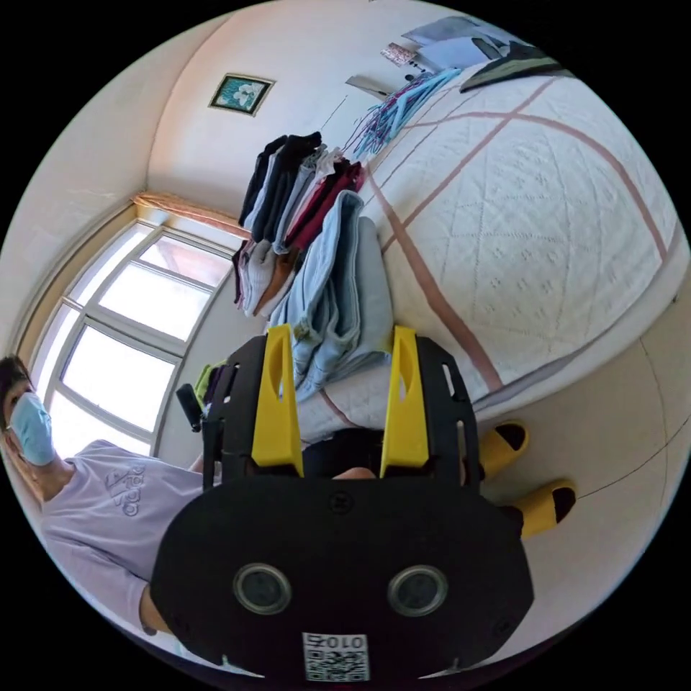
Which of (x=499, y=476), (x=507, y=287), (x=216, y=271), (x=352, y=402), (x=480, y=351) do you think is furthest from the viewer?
(x=216, y=271)

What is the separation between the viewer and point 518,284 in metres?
0.10

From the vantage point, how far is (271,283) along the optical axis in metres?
0.82

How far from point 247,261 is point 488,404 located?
0.96m

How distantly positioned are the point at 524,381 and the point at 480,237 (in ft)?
0.37

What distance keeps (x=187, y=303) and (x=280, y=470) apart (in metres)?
2.25

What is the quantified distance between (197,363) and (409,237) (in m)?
1.66

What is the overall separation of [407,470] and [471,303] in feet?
0.40

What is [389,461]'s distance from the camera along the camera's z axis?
2.44 inches

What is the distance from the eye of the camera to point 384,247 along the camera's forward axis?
8.20 inches

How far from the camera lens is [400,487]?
0.05 metres

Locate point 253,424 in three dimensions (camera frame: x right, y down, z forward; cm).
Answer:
(-3.6, 2.7, 6.9)

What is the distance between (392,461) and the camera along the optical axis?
6.2 centimetres

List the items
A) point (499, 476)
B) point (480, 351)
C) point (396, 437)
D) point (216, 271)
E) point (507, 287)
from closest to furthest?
point (396, 437) < point (507, 287) < point (480, 351) < point (499, 476) < point (216, 271)

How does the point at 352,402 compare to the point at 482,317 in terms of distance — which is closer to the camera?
the point at 482,317

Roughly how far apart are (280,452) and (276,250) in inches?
30.59

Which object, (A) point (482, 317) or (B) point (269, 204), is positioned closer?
(A) point (482, 317)

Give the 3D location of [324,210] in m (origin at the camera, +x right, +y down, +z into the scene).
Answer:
(-0.071, -0.444, 0.533)

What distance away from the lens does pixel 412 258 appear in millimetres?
165

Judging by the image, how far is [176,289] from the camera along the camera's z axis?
156.8cm

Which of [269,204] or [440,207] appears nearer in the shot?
[440,207]

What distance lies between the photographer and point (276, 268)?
78.2 cm

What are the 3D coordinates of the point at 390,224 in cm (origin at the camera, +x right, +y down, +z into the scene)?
(5.3, -15.7, 21.3)
